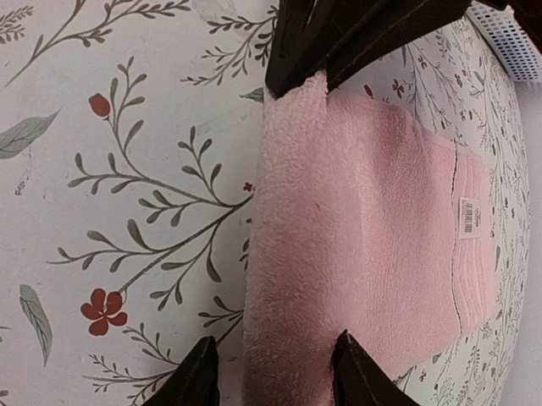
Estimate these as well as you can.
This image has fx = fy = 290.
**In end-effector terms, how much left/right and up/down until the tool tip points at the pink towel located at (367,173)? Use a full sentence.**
In its own frame, the gripper should go toward the pink towel located at (367,173) by 2 inches to the right and 2 inches up.

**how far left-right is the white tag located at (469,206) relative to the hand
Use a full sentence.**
The sideways correction needed to align the end effector with the white tag located at (469,206) is 7 inches to the right.

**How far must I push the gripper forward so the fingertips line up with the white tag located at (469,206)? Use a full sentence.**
For the fingertips to be even with the white tag located at (469,206), the arm must advance 5 inches.

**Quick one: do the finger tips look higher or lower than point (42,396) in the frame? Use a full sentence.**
In the frame, the finger tips appear higher than point (42,396).

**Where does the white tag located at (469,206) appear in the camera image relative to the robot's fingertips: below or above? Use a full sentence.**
In the camera image, the white tag located at (469,206) is above the robot's fingertips.

